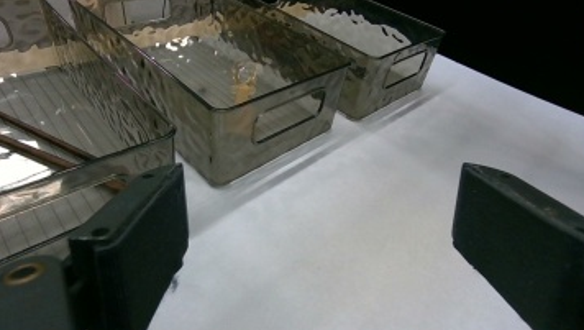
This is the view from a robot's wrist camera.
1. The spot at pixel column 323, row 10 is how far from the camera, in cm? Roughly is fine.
approximately 54 centimetres
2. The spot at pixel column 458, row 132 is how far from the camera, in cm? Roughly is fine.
approximately 41 centimetres
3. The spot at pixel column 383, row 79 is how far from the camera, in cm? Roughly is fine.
approximately 37 centimetres
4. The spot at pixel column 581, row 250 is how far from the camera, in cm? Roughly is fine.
approximately 6 centimetres
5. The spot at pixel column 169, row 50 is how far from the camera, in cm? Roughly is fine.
approximately 45 centimetres
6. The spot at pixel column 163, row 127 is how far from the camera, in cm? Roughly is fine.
approximately 23 centimetres
